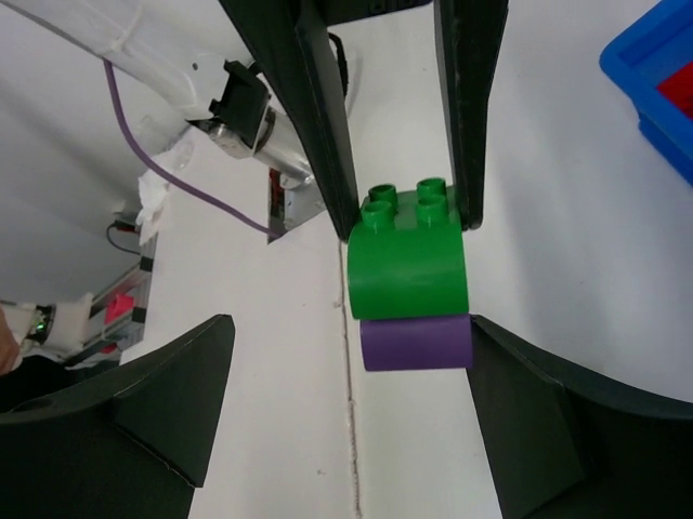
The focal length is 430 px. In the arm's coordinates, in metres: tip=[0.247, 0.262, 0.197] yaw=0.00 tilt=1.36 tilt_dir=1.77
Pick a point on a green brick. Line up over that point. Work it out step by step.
Green brick: pixel (405, 262)
Where the gripper would land: (555, 387)
Error right in the image ~ 0.040 m (as if seen from straight overhead; perspective puts the point's pixel left of the landing spot)
Error up in the image ~ 0.006 m
Image right, in the arm's axes = (cos(yaw), sin(yaw)) = (cos(0.00), sin(0.00)) = (1.000, 0.000)
Image up, in the arm's axes = (-sin(yaw), cos(yaw)) = (0.000, 1.000)
Move = error right * image right + error up * image up = 0.040 * (1.000, 0.000) + 0.006 * (0.000, 1.000) = (0.040, 0.006) m
Goal = tip + move = (0.247, 0.262) + (0.040, 0.006) = (0.287, 0.268) m
Distance to move = sqrt(0.040**2 + 0.006**2) = 0.040 m
Lined up before moving (within 0.02 m)? 0.040 >= 0.02, so no
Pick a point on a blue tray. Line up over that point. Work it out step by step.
Blue tray: pixel (653, 49)
Where the gripper would land: (555, 387)
Error right in the image ~ 0.114 m
Error up in the image ~ 0.170 m
Image right, in the arm's axes = (cos(yaw), sin(yaw)) = (cos(0.00), sin(0.00)) = (1.000, 0.000)
Image up, in the arm's axes = (-sin(yaw), cos(yaw)) = (0.000, 1.000)
Move = error right * image right + error up * image up = 0.114 * (1.000, 0.000) + 0.170 * (0.000, 1.000) = (0.114, 0.170) m
Goal = tip + move = (0.247, 0.262) + (0.114, 0.170) = (0.361, 0.432) m
Distance to move = sqrt(0.114**2 + 0.170**2) = 0.205 m
Lined up before moving (within 0.02 m)? 0.205 >= 0.02, so no
